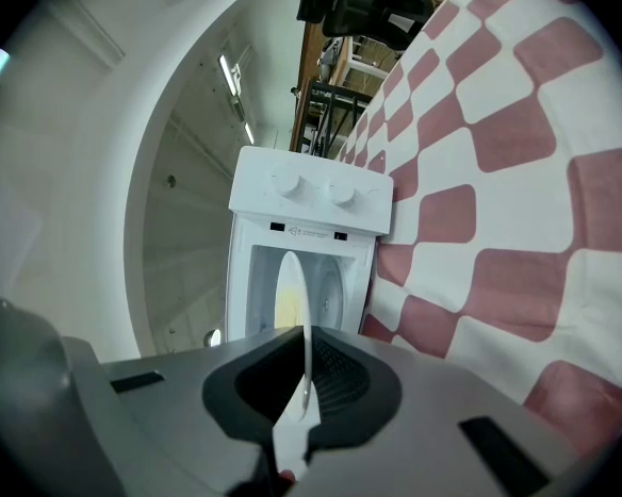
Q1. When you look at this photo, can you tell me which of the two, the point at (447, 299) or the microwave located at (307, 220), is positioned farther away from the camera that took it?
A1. microwave located at (307, 220)

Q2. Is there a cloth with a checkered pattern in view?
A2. Yes, there is

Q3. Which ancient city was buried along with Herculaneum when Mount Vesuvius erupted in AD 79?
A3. Pompeii

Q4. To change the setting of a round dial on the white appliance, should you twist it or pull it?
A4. Twist

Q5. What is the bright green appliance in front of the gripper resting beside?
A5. The appliance is white, not bright green, and it is beside a checkered cloth.

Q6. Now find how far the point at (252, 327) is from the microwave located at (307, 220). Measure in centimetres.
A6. 22.4

